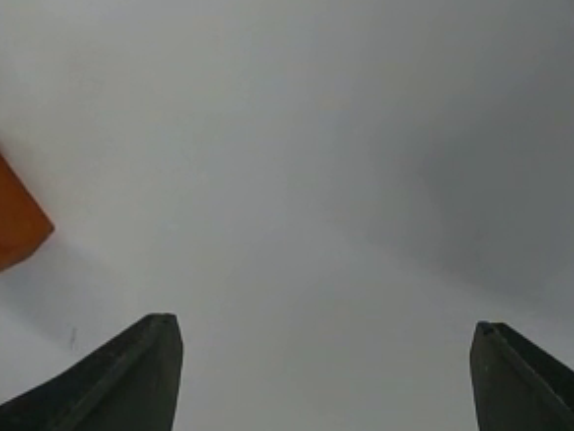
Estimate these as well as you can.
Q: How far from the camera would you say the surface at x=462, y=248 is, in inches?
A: It's 10.0 inches away.
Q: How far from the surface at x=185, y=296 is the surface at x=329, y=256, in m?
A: About 0.078 meters, straight-line.
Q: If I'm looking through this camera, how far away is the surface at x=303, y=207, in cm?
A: It's about 28.3 centimeters away.
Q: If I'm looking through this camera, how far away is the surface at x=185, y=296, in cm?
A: 33.3 centimeters or so.
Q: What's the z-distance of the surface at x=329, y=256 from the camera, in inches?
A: That's 11.2 inches.
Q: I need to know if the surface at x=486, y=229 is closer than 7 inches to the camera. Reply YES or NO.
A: NO
